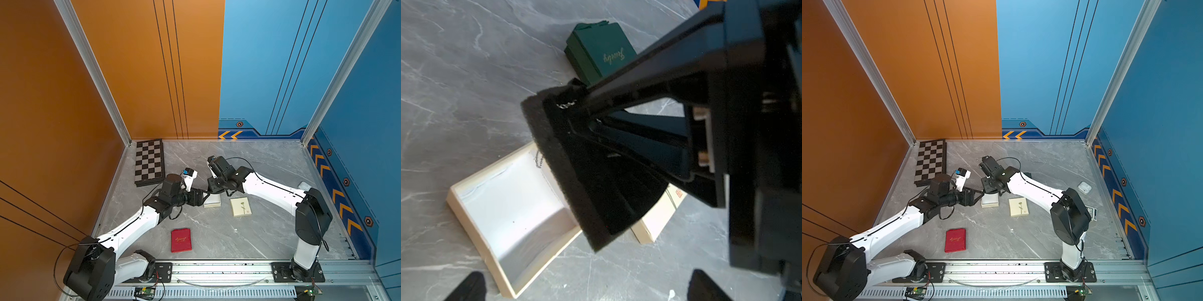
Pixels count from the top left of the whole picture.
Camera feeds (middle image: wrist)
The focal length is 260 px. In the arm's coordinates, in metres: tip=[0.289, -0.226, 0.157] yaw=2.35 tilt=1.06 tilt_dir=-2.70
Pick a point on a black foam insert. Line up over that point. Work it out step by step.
Black foam insert: at (566, 181)
Spot straight below the gripper: (501, 287)
Gap right in the image: about -0.003 m
Gap up in the image: about 0.041 m
Image right, in the arm's axes = (cos(yaw), sin(yaw)) = (cos(2.35), sin(2.35)) = (-0.703, 0.711)
Image up, in the arm's axes = (-sin(yaw), cos(yaw)) = (-0.711, -0.703)
Move = gap right * image right + gap up * image up = -0.003 * (-0.703, 0.711) + 0.041 * (-0.711, -0.703) = (-0.027, -0.031) m
Target = tip + move = (0.289, -0.226) + (-0.027, -0.031) = (0.262, -0.257) m
Length of the move = sqrt((-0.027)^2 + (-0.031)^2) = 0.041 m
Lined up already (within 0.02 m)? 0.041 >= 0.02, so no
